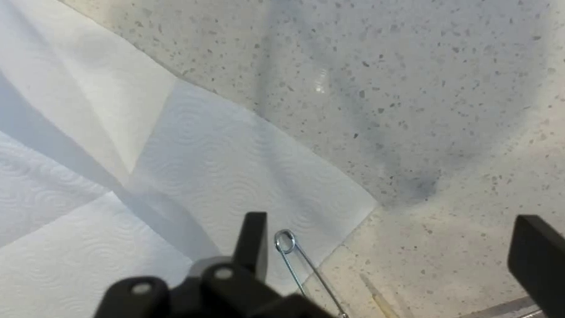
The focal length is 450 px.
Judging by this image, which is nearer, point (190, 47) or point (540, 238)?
point (540, 238)

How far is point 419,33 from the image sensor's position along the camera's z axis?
0.850 ft

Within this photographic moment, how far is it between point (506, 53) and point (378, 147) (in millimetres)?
92

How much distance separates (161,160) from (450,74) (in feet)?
0.626

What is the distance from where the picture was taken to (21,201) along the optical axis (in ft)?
0.920

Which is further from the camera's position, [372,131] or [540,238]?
[372,131]

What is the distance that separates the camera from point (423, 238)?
31.7cm

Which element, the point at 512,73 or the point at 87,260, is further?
the point at 87,260

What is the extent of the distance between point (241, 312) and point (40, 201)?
0.753ft

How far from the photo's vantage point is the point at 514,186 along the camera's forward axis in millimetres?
294

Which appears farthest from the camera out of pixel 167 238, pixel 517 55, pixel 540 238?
pixel 167 238

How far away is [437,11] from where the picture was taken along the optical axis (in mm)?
253

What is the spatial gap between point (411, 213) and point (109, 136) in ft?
0.683

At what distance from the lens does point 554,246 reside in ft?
0.427

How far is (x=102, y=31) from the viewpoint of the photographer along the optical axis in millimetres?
277

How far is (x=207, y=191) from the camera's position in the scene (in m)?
0.315

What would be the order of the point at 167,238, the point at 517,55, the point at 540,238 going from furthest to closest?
the point at 167,238 > the point at 517,55 > the point at 540,238

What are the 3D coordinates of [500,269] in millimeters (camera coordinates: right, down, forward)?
(161, 81, 323)

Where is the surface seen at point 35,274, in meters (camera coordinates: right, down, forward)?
(-0.166, 0.078, 0.309)

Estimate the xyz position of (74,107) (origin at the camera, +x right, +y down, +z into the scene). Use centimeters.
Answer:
(-13.0, -3.2, 29.2)

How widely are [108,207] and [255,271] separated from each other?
18.3 centimetres

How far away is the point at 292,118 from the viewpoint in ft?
0.947

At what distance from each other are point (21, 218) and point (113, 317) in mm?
226
